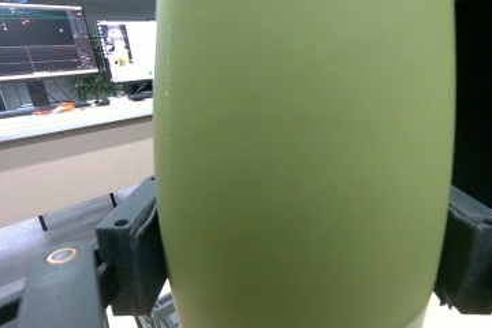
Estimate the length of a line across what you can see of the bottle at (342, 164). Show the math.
Real size ≈ 6.1 cm
Opposite edges: (155, 164), (451, 164)
Apparent size = 451 - 155 = 296 px
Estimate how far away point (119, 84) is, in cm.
172.6
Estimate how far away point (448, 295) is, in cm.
7.5
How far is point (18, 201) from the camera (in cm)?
124.8
